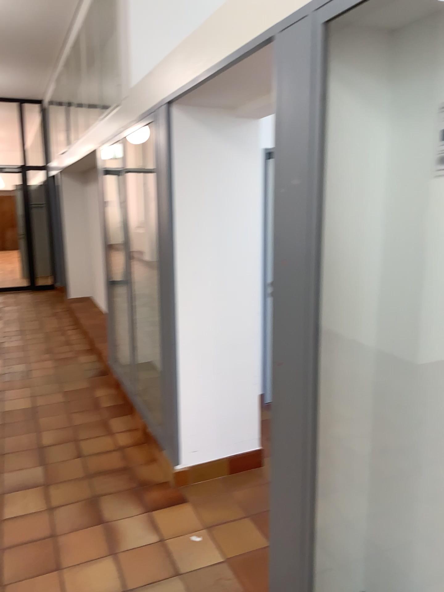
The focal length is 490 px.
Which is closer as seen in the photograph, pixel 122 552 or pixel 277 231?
pixel 277 231

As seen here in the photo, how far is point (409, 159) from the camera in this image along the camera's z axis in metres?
1.56

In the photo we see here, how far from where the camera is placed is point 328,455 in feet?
5.84

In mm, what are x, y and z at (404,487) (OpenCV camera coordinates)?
(632, 683, 1693)

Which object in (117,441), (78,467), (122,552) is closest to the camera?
(122,552)

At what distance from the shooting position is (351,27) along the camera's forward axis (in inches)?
60.1

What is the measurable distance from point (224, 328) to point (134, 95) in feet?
5.10

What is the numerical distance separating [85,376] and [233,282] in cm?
248

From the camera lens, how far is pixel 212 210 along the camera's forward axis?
108 inches

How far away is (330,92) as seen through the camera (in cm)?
155

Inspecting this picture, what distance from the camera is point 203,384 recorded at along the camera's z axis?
290cm

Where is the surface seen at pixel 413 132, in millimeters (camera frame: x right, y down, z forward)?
(602, -492, 1536)

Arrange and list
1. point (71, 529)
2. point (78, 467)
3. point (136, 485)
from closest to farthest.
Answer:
1. point (71, 529)
2. point (136, 485)
3. point (78, 467)

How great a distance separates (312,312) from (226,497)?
66.5 inches

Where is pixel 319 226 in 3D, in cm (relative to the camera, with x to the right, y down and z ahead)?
(31, -20, 154)

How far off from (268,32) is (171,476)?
96.6 inches

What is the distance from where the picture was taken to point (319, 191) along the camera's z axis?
1514mm

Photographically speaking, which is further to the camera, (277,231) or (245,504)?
(245,504)

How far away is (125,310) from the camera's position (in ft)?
14.2

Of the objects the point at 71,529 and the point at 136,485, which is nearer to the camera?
the point at 71,529

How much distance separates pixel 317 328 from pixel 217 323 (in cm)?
130

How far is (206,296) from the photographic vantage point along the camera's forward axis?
9.25 feet

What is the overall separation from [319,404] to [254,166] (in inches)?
60.9
